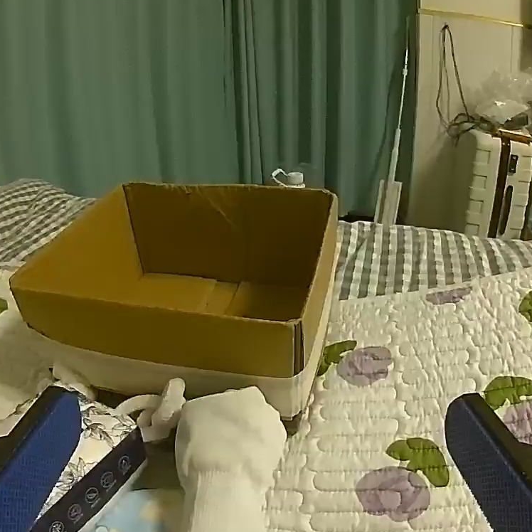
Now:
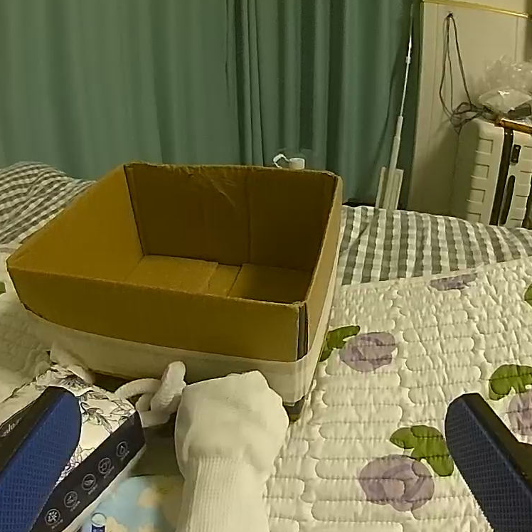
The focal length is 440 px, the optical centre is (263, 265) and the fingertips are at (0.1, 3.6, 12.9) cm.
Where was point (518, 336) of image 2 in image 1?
[513, 348]
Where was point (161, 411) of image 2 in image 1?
[162, 426]
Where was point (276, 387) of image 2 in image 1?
[273, 403]
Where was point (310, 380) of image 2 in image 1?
[307, 394]
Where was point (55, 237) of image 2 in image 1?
[56, 255]
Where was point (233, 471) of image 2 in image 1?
[232, 484]
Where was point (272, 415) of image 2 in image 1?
[270, 429]
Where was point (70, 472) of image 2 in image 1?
[73, 485]
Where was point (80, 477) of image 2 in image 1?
[83, 490]
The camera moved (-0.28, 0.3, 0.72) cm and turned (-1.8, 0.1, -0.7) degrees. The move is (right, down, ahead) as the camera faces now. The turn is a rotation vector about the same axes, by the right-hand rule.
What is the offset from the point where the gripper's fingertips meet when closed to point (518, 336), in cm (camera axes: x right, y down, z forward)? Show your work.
In image 1: (513, 348)
Lens distortion: too large to triangulate
Estimated depth ≈ 30.4 cm
Right of the camera ≈ 20.3 cm
Down from the camera ≈ 5.7 cm
Offset = (right, down, depth) - fingertips = (20.3, 5.7, 30.4) - (0.1, 3.6, 12.9) = (20.2, 2.1, 17.5) cm
Is that point where the fingertips would close? no
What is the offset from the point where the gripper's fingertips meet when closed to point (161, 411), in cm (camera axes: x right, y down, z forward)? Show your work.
In image 1: (162, 426)
Lens distortion: too large to triangulate
Estimated depth ≈ 26.0 cm
Right of the camera ≈ -6.4 cm
Down from the camera ≈ 9.2 cm
Offset = (right, down, depth) - fingertips = (-6.4, 9.2, 26.0) - (0.1, 3.6, 12.9) = (-6.5, 5.6, 13.1) cm
Is that point where the fingertips would close? no
